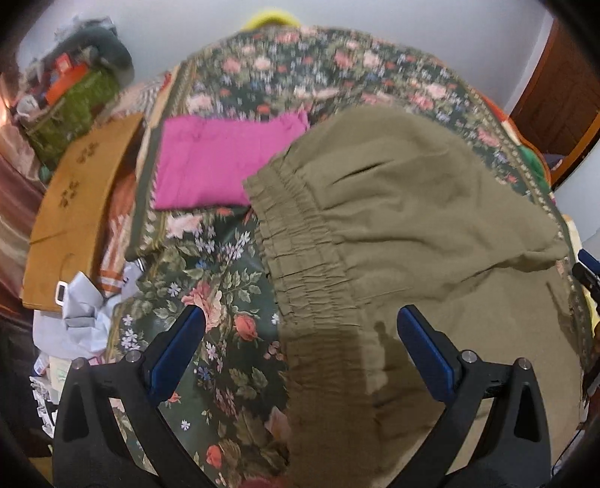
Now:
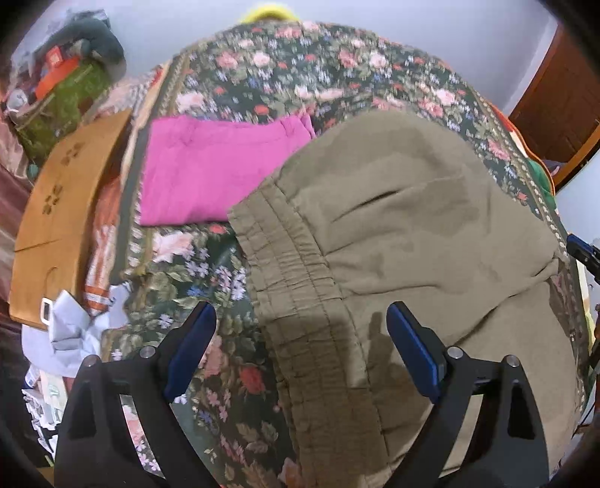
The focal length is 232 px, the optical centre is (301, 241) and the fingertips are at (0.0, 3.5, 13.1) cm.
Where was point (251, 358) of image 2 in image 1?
[246, 308]
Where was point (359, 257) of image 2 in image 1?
[352, 212]
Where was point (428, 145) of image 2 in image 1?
[414, 129]
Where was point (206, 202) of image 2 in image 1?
[213, 188]
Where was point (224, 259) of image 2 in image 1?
[229, 238]
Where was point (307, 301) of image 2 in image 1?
[304, 244]
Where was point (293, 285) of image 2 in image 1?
[293, 232]
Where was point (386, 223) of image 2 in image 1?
[377, 187]
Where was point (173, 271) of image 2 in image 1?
[183, 246]
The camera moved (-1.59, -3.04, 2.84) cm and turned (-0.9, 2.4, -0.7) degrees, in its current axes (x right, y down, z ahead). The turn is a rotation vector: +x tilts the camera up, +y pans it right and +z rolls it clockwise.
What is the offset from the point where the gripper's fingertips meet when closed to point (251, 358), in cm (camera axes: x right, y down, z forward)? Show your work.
Same point in image 1: (246, 308)
Lens distortion: too large to triangulate
Depth by eye ≈ 13.8 cm
Right of the camera ≈ -3.3 cm
Down from the camera ≈ 7.8 cm
Offset = (right, down, depth) - fingertips = (-3.3, 7.8, 13.8) - (0.0, 3.5, 13.1) = (-3.3, 4.3, 0.7) cm
Between the fingers? no
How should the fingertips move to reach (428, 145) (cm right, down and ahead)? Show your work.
Same point in image 1: (414, 129)
Lens distortion: too large to triangulate
Depth by eye ≈ 17.2 cm
Right of the camera ≈ 11.4 cm
Down from the camera ≈ -8.6 cm
Offset = (right, down, depth) - fingertips = (11.4, -8.6, 17.2) - (0.0, 3.5, 13.1) = (11.4, -12.1, 4.1) cm
Between the fingers? no
